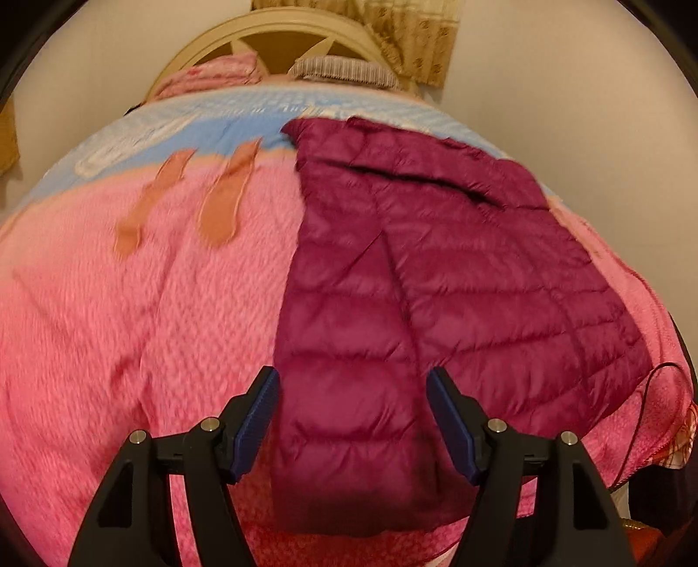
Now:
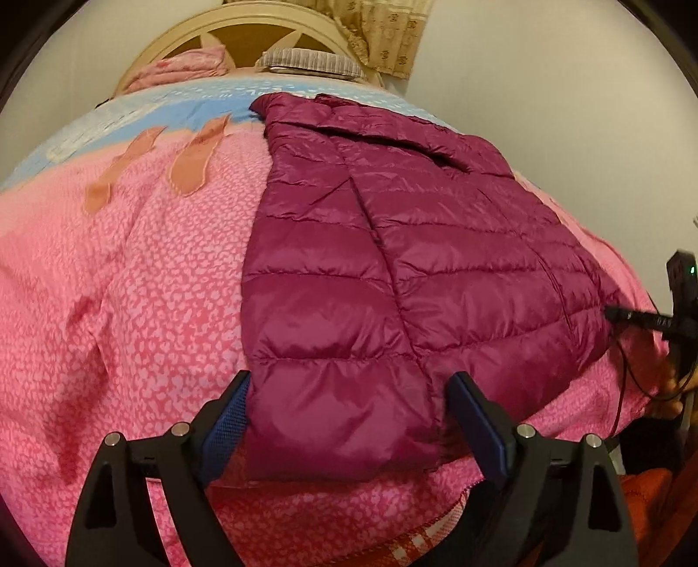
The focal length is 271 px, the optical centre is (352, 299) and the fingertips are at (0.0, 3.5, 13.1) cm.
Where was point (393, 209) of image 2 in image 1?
[423, 274]
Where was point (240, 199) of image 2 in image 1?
[271, 258]
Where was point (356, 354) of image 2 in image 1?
[376, 437]
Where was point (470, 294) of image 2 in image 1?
[489, 373]
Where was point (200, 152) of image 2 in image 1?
[230, 190]
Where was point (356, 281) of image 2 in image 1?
[381, 363]
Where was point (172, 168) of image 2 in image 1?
[203, 211]
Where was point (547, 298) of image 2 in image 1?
[566, 366]
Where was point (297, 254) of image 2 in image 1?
[327, 335]
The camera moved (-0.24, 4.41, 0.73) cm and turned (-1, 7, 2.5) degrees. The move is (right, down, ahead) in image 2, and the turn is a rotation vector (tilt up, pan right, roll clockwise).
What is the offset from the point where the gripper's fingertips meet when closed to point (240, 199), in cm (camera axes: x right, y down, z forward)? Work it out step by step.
Same point in image 1: (271, 258)
Lens distortion: too large to triangulate
Estimated depth: about 18.3 cm
Right of the camera: about -8.5 cm
Down from the camera: about -7.6 cm
Offset = (right, down, depth) - fingertips = (-8.5, -7.6, 18.3) - (0.0, 3.5, 13.1) = (-8.5, -11.1, 5.2) cm
Between the fingers? no
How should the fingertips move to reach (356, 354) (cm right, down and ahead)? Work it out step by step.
Same point in image 1: (376, 437)
Lens distortion: too large to triangulate
Estimated depth: about 12.1 cm
Right of the camera = (x - centre x) * depth / focal length = (356 - 352) * 12.1 / 271 = 0.2 cm
Down from the camera = (y - centre y) * depth / focal length = (354 - 299) * 12.1 / 271 = 2.5 cm
Offset = (right, down, depth) - fingertips = (0.2, 2.5, 12.1) - (0.0, 3.5, 13.1) = (0.2, -1.0, -1.0) cm
Between the fingers? maybe
